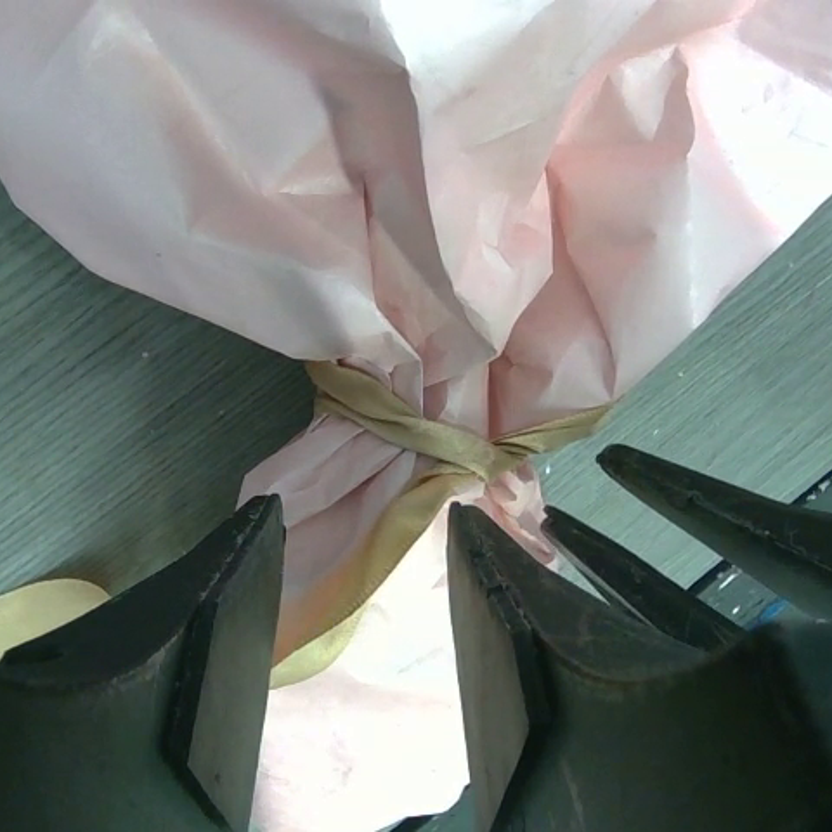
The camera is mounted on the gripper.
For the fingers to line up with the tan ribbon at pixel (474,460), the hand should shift 2.4 centimeters right.
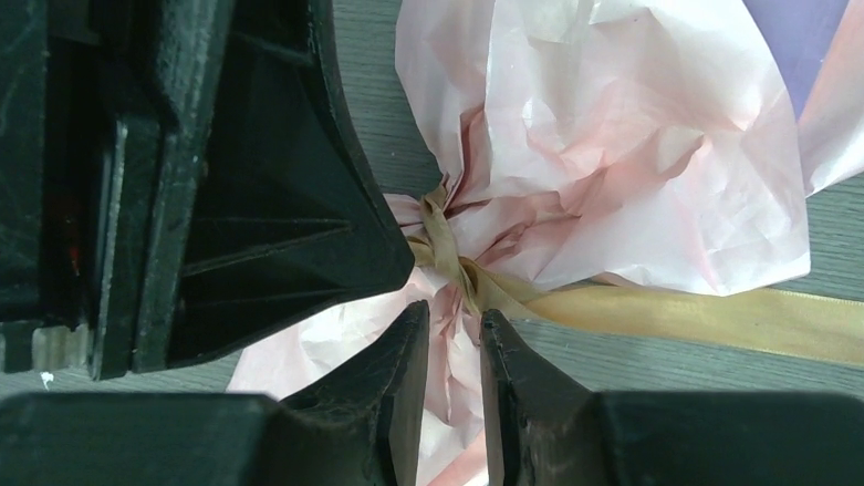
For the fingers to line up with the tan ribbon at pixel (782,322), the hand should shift 13.3 centimeters right.
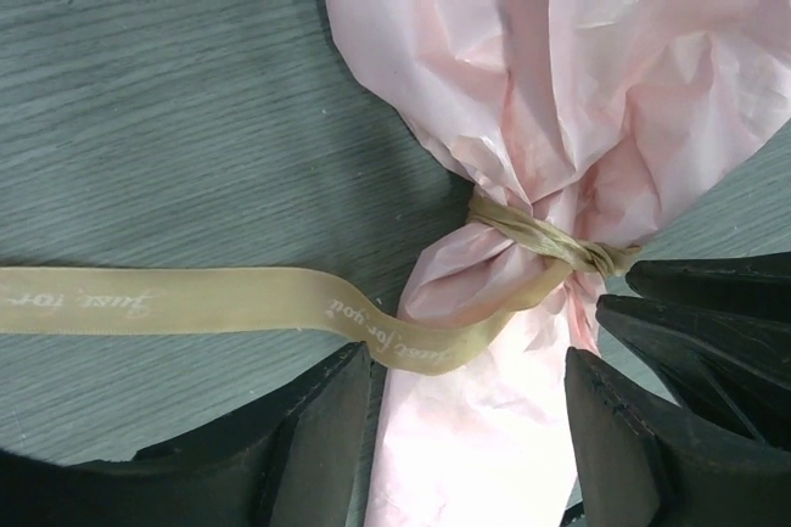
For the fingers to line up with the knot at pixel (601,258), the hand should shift 5.1 centimeters right.
